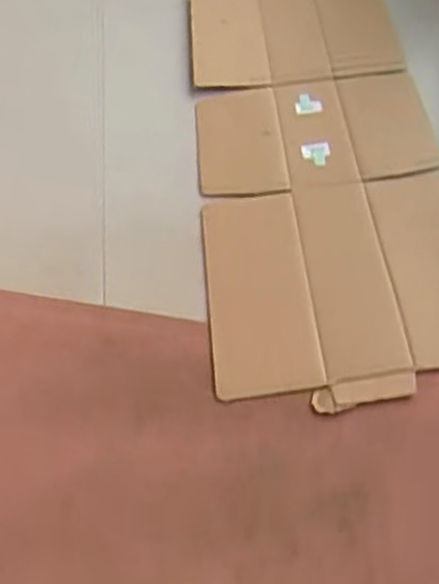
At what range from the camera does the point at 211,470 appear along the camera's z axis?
0.822m

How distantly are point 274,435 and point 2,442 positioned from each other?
12.49 inches

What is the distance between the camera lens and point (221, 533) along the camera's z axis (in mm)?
778

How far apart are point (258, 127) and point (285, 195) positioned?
0.526 ft

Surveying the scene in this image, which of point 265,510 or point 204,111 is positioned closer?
point 265,510

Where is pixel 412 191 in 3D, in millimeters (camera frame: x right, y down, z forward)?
(279, -146, 1043)

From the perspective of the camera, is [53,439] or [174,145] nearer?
[53,439]

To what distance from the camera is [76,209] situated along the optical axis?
4.013ft

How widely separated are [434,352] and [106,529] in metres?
0.423

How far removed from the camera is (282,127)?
113.9cm

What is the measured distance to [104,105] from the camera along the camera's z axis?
1237 millimetres

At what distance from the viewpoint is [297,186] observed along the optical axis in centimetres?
107.3

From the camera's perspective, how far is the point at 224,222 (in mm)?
1075

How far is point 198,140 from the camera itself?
1.205 m

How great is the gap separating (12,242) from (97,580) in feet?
2.092

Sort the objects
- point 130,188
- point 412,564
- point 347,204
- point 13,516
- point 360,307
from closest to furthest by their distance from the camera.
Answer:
point 412,564 < point 13,516 < point 360,307 < point 347,204 < point 130,188

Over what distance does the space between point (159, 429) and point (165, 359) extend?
0.102 meters

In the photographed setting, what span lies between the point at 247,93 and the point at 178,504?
0.715 metres

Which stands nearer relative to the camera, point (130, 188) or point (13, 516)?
point (13, 516)

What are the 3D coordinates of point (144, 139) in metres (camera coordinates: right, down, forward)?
(-0.121, -0.250, 1.218)

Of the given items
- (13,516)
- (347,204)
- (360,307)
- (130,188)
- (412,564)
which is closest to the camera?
(412,564)

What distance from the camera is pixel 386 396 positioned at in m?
0.851

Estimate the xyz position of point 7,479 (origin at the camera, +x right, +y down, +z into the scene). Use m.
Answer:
(-0.234, 0.208, 0.855)
